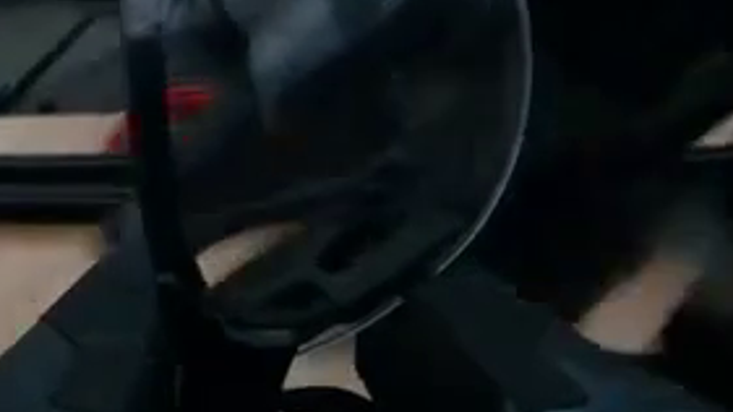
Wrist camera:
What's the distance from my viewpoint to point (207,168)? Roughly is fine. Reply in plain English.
Point (207,168) lies at roughly 3 inches from the camera.

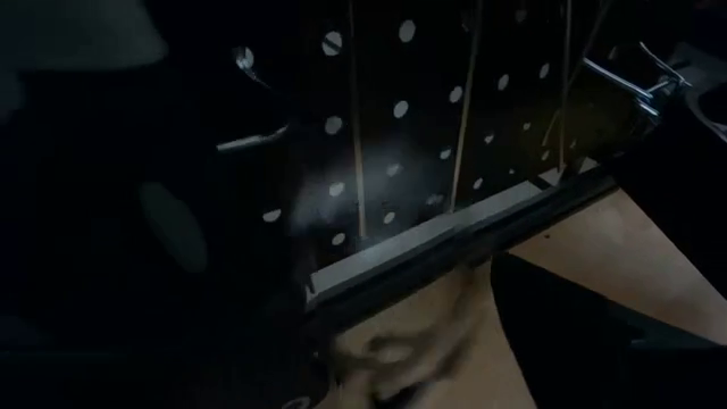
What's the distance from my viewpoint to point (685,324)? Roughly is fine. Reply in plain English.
Point (685,324) lies at roughly 9 inches from the camera.

